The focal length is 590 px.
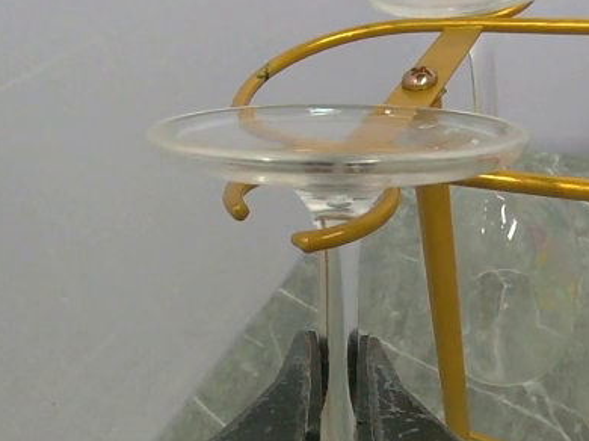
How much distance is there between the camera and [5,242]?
37.0 cm

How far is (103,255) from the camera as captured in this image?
433 mm

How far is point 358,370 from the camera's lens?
0.12 metres

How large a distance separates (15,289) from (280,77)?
308mm

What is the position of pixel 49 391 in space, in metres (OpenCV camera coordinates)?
(-0.167, 0.117, 0.410)

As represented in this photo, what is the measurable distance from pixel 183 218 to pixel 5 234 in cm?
15.1

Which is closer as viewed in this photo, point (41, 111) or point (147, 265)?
point (41, 111)

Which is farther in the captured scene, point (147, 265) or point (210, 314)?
point (210, 314)

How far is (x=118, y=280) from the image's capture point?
17.67 inches

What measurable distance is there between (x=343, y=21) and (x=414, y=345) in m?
0.35

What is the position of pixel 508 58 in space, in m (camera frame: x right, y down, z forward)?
(0.269, -0.204, 0.741)

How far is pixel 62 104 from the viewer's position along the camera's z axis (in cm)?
38.9

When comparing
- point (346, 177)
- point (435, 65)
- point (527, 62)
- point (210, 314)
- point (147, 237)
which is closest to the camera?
point (346, 177)

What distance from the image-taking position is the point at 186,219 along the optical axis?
499mm

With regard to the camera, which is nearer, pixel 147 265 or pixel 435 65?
pixel 435 65

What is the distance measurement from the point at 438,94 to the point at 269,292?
482 millimetres

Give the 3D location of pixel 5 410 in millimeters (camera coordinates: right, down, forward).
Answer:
(-184, 122, 385)

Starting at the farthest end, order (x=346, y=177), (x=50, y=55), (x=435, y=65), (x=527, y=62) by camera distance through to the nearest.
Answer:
(x=527, y=62)
(x=50, y=55)
(x=435, y=65)
(x=346, y=177)

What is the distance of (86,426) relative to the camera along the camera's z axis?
439 mm

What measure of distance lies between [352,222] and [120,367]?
0.40 m

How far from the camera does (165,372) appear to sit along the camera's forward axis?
50.3cm

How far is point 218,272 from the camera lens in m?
0.54

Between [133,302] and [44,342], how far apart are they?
0.08 m
